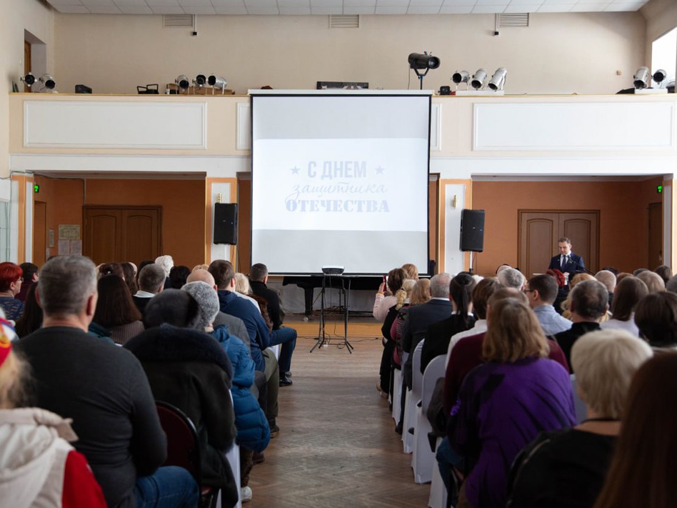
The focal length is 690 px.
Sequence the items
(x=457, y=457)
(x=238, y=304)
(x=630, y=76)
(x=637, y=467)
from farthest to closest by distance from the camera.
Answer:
(x=630, y=76) > (x=238, y=304) > (x=457, y=457) > (x=637, y=467)

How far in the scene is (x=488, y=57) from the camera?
1258 centimetres

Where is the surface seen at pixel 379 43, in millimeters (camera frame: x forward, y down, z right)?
(12547, -3850, 750)

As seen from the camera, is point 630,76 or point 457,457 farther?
point 630,76

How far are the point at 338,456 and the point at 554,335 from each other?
5.70 ft

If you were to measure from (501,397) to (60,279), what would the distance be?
144 centimetres

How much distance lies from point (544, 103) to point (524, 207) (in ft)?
9.64

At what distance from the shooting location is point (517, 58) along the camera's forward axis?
41.1 feet

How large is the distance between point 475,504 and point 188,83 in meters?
9.68

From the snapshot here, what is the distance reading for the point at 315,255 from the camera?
1017 centimetres

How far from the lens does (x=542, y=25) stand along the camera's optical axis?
494 inches

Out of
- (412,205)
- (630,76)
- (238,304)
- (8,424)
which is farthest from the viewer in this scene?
(630,76)

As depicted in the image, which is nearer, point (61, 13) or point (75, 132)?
point (75, 132)

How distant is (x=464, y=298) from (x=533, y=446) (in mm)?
2333

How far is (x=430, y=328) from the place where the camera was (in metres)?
3.79

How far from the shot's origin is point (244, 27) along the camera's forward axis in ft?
41.5

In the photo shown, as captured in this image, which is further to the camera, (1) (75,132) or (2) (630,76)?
(2) (630,76)

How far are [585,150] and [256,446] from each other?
8292mm

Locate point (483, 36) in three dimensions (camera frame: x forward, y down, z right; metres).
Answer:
(12.61, -4.00, 2.66)

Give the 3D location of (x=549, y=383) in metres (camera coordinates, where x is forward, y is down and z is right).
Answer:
(2.27, 0.43, 0.70)

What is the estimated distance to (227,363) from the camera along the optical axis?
104 inches

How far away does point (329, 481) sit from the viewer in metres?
3.94

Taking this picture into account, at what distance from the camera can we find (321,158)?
10.2 meters
